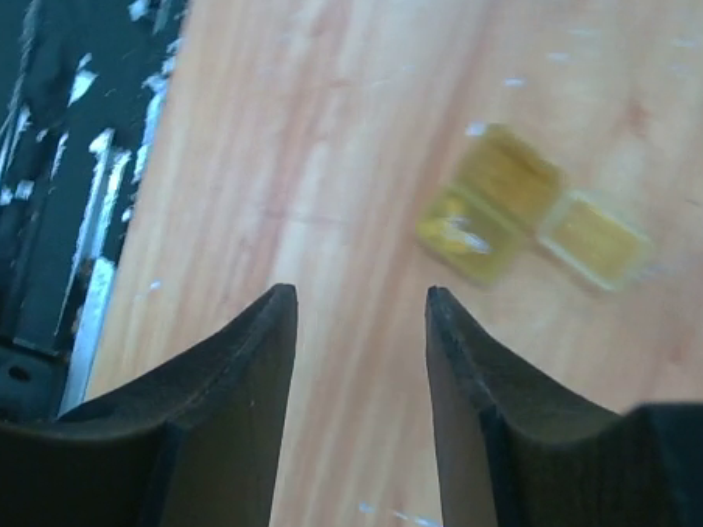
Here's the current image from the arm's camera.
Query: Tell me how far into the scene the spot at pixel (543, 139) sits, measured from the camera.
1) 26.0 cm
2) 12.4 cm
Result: 1) 26.0 cm
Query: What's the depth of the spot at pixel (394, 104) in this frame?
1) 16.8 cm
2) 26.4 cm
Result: 2) 26.4 cm
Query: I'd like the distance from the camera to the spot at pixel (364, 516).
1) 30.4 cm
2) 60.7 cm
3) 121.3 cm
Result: 1) 30.4 cm
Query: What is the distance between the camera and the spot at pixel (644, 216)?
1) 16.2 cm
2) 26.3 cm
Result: 2) 26.3 cm
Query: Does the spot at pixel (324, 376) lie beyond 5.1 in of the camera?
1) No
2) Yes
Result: 2) Yes
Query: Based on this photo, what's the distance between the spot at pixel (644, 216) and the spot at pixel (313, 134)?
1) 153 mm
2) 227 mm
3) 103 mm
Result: 1) 153 mm
